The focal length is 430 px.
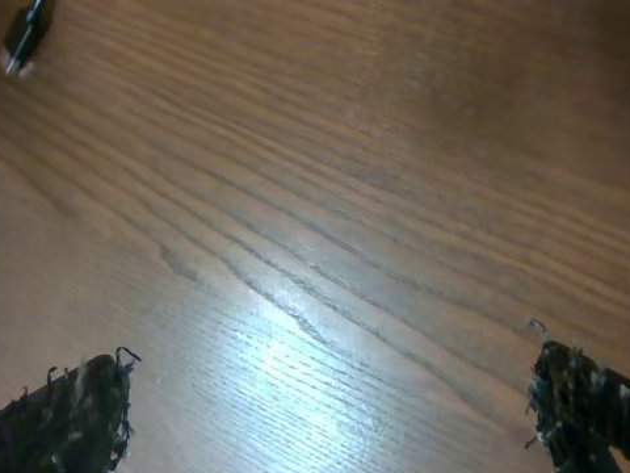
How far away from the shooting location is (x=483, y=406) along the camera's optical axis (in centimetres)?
21.3

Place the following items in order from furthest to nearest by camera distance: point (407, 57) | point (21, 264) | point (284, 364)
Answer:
point (21, 264) → point (284, 364) → point (407, 57)

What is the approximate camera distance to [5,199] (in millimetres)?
279

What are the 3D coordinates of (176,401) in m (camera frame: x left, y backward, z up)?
(0.087, -0.268, -0.104)

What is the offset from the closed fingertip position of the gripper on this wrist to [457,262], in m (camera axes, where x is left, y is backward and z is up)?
(-0.069, -0.110, 0.022)

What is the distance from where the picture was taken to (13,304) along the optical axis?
0.965 feet

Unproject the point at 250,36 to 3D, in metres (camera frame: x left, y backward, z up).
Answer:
(0.033, -0.214, 0.101)

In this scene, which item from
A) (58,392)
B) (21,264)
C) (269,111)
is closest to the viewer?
(58,392)

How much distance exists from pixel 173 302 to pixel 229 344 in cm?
4.2

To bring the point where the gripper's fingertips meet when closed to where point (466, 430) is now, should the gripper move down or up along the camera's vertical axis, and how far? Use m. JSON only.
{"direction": "down", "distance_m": 0.065}

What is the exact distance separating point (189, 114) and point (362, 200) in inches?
4.16

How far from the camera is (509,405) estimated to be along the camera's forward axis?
0.688 feet

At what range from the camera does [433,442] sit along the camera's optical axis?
22.4 cm

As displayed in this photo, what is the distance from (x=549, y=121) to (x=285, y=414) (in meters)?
0.204

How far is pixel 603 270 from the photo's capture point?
0.615 ft

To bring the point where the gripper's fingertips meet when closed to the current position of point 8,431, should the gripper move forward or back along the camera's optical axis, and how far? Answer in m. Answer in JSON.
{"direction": "back", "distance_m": 0.027}

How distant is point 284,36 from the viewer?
0.688 ft

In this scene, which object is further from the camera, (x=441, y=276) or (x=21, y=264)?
(x=21, y=264)

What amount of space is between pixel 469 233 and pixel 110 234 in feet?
0.677

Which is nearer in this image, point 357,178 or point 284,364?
point 357,178

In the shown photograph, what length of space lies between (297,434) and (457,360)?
10.3 centimetres

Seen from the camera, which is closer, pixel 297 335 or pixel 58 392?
pixel 58 392

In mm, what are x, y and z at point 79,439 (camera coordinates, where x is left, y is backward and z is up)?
(48, -86, -41)

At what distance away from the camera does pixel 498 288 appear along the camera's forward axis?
0.662ft

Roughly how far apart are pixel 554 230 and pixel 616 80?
0.217ft

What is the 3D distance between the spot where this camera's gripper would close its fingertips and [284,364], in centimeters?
15.3

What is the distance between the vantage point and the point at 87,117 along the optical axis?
9.86 inches
